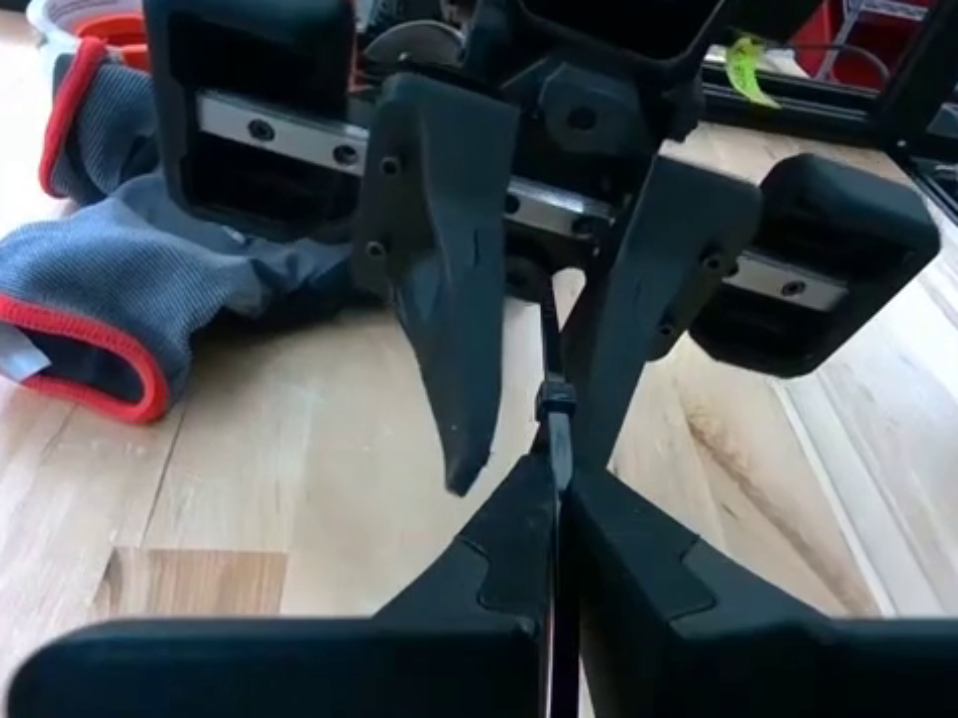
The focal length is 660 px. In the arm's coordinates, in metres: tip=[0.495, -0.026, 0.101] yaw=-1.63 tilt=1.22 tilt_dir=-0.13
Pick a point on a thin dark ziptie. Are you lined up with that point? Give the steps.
Thin dark ziptie: at (551, 412)
Spot straight below the gripper: (472, 709)
Gap right in the image: about 0.001 m
Gap up in the image: about 0.020 m
Image right, in the arm's axes = (cos(yaw), sin(yaw)) = (cos(-1.63), sin(-1.63)) = (-0.059, -0.998)
Image up, in the arm's axes = (-sin(yaw), cos(yaw)) = (0.998, -0.059)
Move = gap right * image right + gap up * image up = 0.001 * (-0.059, -0.998) + 0.020 * (0.998, -0.059) = (0.020, -0.002) m
Target = tip + move = (0.495, -0.026) + (0.020, -0.002) = (0.515, -0.028) m
Distance to move = sqrt(0.020^2 + (-0.002)^2) = 0.02010 m
Lined up (within 0.02 m)? 0.02010 >= 0.02, so no
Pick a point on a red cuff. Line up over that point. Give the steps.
Red cuff: at (65, 323)
Spot straight below the gripper: (472, 709)
Gap right in the image: about -0.127 m
Gap up in the image: about 0.078 m
Image right, in the arm's axes = (cos(yaw), sin(yaw)) = (cos(-1.63), sin(-1.63)) = (-0.059, -0.998)
Image up, in the arm's axes = (-sin(yaw), cos(yaw)) = (0.998, -0.059)
Move = gap right * image right + gap up * image up = -0.127 * (-0.059, -0.998) + 0.078 * (0.998, -0.059) = (0.085, 0.122) m
Target = tip + move = (0.495, -0.026) + (0.085, 0.122) = (0.580, 0.096) m
Distance to move = sqrt(0.085^2 + 0.122^2) = 0.149 m
Lined up before the move (within 0.02 m)? 0.149 >= 0.02, so no
